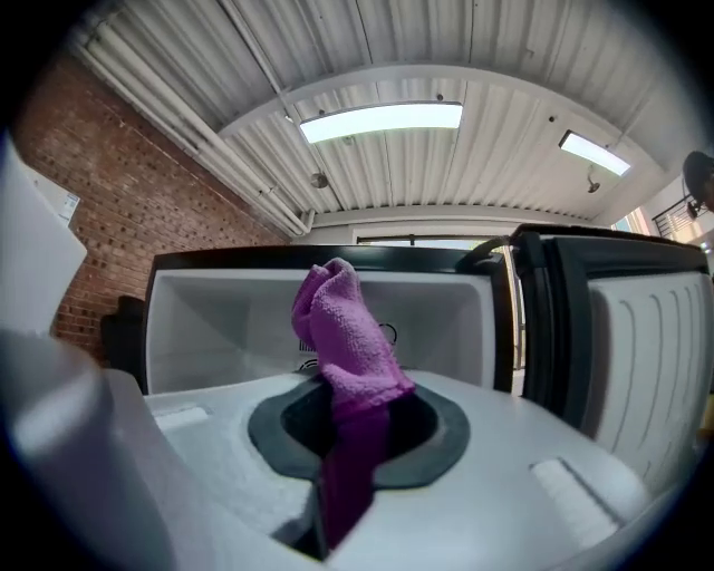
Please give distance of the purple cloth at [341, 329] from the spot at pixel [461, 177]. In meters, please. No need to be exact. Tell me briefly.
roughly 2.4 metres
What is the Euclidean distance between the spot at pixel [322, 149] and the spot at pixel [235, 282]? In meters, please. No need to be exact. Tell me briefly.
Straight line: 2.0 metres.
Find the distance between the spot at pixel [345, 229] and the camera. In meters, please. No need to be exact. Tell me briefly.
Close to 2.6 metres.
